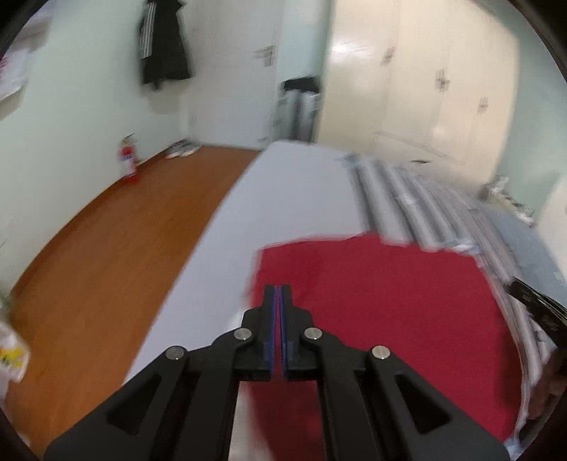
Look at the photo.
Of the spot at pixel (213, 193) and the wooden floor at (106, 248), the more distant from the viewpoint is the spot at pixel (213, 193).
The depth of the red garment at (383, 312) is 15.0 cm.
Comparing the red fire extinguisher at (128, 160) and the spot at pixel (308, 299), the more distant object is the red fire extinguisher at (128, 160).
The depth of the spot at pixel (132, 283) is 77.7 cm.
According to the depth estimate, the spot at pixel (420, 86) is 94.2 cm from the camera.
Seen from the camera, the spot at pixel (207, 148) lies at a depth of 203.2 cm.
